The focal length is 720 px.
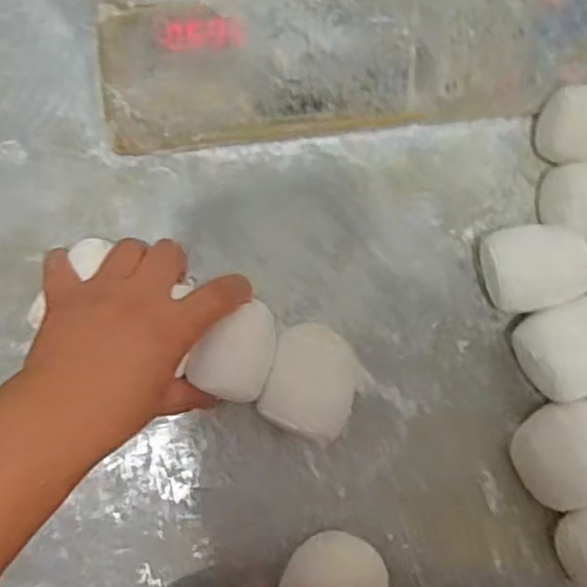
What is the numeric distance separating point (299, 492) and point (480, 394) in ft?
0.411

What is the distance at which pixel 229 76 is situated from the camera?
444mm

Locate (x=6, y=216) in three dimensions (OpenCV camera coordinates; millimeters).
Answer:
(-191, -51, 448)

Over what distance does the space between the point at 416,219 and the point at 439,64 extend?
0.100 meters

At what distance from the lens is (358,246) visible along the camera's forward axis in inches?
18.65

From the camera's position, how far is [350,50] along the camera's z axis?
1.469ft

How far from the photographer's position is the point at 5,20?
0.473 meters

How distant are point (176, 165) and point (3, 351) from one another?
0.166 metres

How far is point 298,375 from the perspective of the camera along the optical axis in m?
0.417

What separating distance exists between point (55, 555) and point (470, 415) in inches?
10.27

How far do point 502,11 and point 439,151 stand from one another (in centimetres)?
9.4

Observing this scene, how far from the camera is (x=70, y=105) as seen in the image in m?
0.470

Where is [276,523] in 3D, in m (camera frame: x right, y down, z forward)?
(-0.014, 0.134, 0.439)

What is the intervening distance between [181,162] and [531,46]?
9.24 inches

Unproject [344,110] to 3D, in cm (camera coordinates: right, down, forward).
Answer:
(3.1, -12.1, 47.1)

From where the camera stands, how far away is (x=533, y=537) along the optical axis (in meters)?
0.453

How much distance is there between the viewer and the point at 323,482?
1.459 ft

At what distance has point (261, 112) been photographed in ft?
1.513
